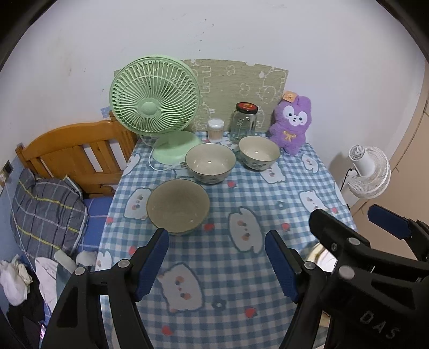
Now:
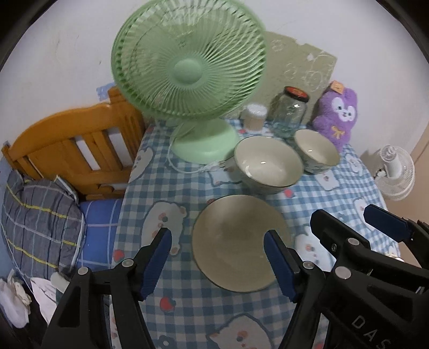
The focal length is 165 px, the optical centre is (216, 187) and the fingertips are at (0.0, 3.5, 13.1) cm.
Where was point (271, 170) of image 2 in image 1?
[216, 167]
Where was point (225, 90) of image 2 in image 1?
[172, 118]
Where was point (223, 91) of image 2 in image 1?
[170, 118]
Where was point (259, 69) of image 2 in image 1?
[193, 103]
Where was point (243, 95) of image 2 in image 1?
[185, 120]
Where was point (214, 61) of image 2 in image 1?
[164, 101]
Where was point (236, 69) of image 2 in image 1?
[177, 105]
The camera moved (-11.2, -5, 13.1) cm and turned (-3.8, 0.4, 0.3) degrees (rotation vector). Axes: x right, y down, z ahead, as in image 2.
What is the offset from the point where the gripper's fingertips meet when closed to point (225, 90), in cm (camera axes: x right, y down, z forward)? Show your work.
Match in image 1: (172, 118)
Lens distortion: too large to triangulate
Depth by eye ~ 18.9 cm
Right of the camera ~ 1.2 cm
Down from the camera ~ -12.6 cm
Offset = (right, down, depth) - fingertips = (1.2, -12.6, 18.9) - (0.0, 3.5, 13.1) = (1.2, -16.1, 5.8) cm
Would the fingertips close on that exact spot? no
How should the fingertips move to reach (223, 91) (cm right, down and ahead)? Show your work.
Match in image 1: (170, 118)
Lens distortion: too large to triangulate
Depth by eye ~ 18.9 cm
Right of the camera ~ 0.9 cm
Down from the camera ~ -12.6 cm
Offset = (right, down, depth) - fingertips = (0.9, -12.6, 18.9) - (0.0, 3.5, 13.1) = (0.9, -16.1, 5.8) cm
Would the fingertips close on that exact spot? no
